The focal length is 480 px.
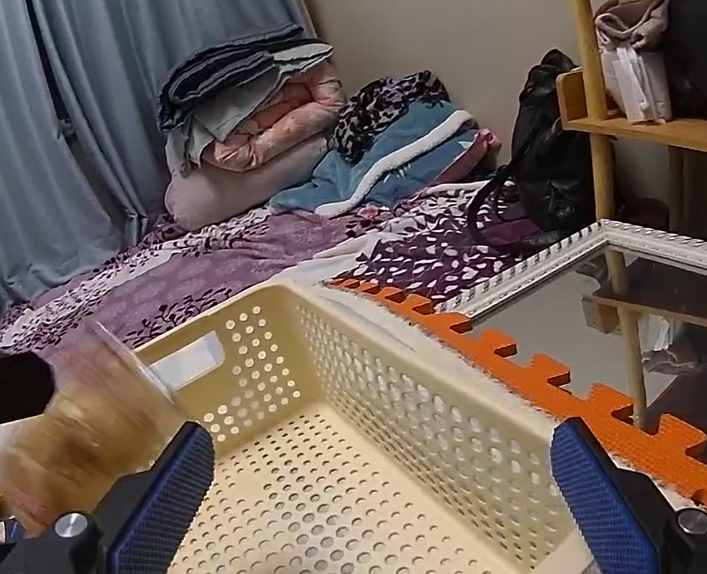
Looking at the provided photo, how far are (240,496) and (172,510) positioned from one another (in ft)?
0.758

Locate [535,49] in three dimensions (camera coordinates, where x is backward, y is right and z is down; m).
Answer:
(-0.892, 0.386, -0.519)

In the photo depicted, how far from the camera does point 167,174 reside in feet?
5.386

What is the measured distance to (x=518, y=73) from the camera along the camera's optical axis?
970mm

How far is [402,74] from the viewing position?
4.499 feet

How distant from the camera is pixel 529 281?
0.479 meters

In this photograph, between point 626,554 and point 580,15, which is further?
point 580,15

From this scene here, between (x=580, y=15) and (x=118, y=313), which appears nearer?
(x=580, y=15)

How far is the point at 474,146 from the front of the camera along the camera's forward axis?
3.756 feet

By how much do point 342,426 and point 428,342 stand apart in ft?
0.359

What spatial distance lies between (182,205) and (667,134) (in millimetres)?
1332

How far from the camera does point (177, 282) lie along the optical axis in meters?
1.085

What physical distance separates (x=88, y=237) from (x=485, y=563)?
163.6cm

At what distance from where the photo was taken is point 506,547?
19.5 cm

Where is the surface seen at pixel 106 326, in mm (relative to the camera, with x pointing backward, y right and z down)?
(-972, -556, 85)

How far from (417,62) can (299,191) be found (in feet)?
1.692

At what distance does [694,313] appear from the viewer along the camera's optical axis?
335 mm

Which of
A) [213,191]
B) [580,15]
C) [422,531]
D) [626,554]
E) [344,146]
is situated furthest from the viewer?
[213,191]

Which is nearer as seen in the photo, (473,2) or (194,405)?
(194,405)

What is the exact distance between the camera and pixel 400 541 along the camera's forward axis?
0.754 ft

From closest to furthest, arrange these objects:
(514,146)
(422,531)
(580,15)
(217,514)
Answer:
(422,531) → (217,514) → (580,15) → (514,146)

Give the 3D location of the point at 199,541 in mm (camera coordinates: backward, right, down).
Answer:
(-266, -102, 162)

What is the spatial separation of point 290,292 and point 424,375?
148 millimetres
